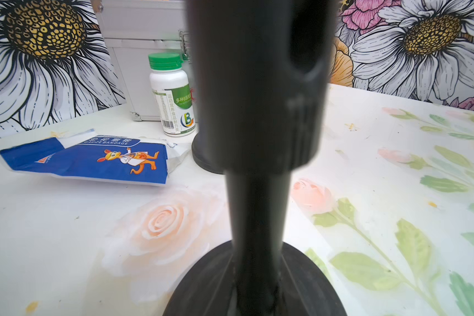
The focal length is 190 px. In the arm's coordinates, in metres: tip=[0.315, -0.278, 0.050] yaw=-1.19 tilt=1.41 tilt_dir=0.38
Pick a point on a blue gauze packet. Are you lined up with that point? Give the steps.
Blue gauze packet: pixel (90, 156)
Where the gripper would land if lowered vertically: (255, 307)
Gap right in the picture: about -0.177 m
Gap up in the picture: about 0.112 m
Picture right, in the arm's axes = (cos(yaw), sin(yaw)) = (cos(-1.19), sin(-1.19)) = (0.372, -0.928)
Picture up, in the arm's axes = (-sin(yaw), cos(yaw)) = (0.928, 0.372)
Move = gap right * picture right + gap up * picture up = -0.177 * (0.372, -0.928) + 0.112 * (0.928, 0.372) = (0.038, 0.206) m
Target = tip + move = (0.315, -0.278) + (0.038, 0.206) = (0.353, -0.072) m
Length of the move = sqrt(0.038^2 + 0.206^2) = 0.209 m
Lined up (within 0.02 m)? 0.209 >= 0.02, so no
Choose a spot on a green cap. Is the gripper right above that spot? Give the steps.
Green cap: pixel (167, 60)
Where the gripper would land if lowered vertically: (255, 307)
Gap right in the picture: about -0.126 m
Gap up in the picture: about 0.229 m
Picture right, in the arm's axes = (cos(yaw), sin(yaw)) = (cos(-1.19), sin(-1.19)) = (0.372, -0.928)
Picture up, in the arm's axes = (-sin(yaw), cos(yaw)) = (0.928, 0.372)
Move = gap right * picture right + gap up * picture up = -0.126 * (0.372, -0.928) + 0.229 * (0.928, 0.372) = (0.166, 0.202) m
Target = tip + move = (0.315, -0.278) + (0.166, 0.202) = (0.481, -0.076) m
Length of the move = sqrt(0.166^2 + 0.202^2) = 0.261 m
Lined up (within 0.02 m)? 0.261 >= 0.02, so no
